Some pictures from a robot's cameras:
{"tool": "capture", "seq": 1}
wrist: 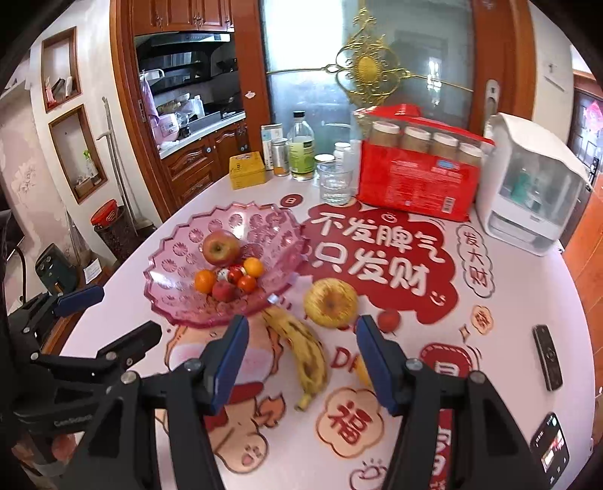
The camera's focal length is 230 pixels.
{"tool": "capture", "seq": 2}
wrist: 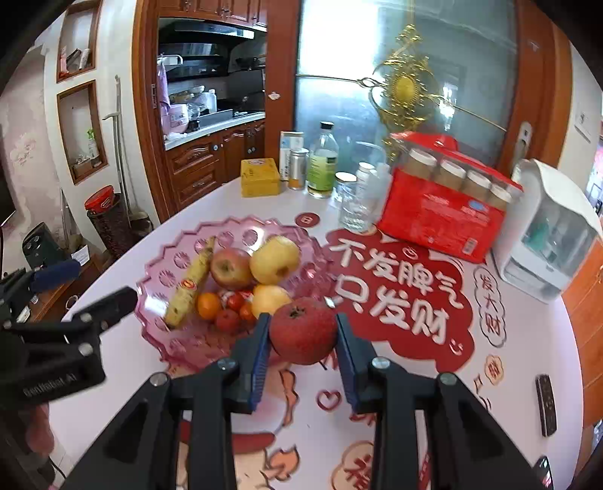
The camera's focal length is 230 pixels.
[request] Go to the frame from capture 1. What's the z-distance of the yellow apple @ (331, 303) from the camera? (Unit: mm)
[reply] Around 282 millimeters
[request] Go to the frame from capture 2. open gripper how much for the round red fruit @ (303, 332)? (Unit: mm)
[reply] Around 31 millimeters
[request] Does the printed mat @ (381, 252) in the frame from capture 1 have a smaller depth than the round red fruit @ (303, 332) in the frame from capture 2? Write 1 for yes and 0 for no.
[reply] 0
